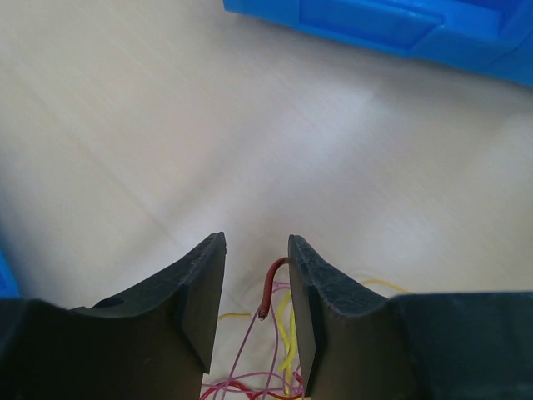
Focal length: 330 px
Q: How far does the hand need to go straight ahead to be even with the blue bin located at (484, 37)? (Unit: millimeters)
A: 80 millimeters
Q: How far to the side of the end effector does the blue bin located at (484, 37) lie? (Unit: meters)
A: right 0.111 meters
